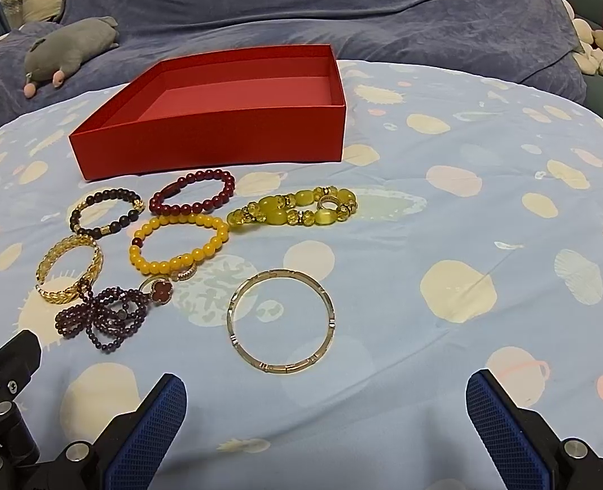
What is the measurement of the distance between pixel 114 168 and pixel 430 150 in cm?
28.3

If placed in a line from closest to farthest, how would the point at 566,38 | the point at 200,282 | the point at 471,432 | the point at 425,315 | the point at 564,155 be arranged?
the point at 471,432
the point at 425,315
the point at 200,282
the point at 564,155
the point at 566,38

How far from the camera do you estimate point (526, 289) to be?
17.8cm

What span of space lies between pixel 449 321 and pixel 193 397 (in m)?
0.133

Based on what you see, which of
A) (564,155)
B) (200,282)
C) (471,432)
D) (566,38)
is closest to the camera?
(471,432)

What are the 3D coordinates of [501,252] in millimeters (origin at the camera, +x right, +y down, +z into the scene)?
(129, 3, 200)

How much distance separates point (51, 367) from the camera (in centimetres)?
15.2

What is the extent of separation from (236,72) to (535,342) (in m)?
0.453

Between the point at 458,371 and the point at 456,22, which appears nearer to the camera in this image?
the point at 458,371

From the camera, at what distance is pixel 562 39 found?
2.911 feet

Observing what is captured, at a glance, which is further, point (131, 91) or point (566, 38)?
point (566, 38)

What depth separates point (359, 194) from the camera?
24.5 cm

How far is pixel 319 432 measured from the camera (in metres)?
0.130

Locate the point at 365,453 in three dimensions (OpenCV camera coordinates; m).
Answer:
(0.025, 0.084, 0.122)

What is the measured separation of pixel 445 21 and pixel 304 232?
3.990ft

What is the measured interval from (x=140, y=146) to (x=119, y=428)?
24.4 centimetres

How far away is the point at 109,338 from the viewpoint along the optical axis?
0.546 feet

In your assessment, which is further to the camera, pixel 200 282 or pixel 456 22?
pixel 456 22

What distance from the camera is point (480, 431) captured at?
0.296 ft

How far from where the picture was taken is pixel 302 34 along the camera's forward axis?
2.907ft

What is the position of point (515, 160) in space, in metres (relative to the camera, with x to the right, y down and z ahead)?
(0.205, -0.087, 0.287)

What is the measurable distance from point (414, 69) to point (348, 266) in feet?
1.475

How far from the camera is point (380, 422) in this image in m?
0.132
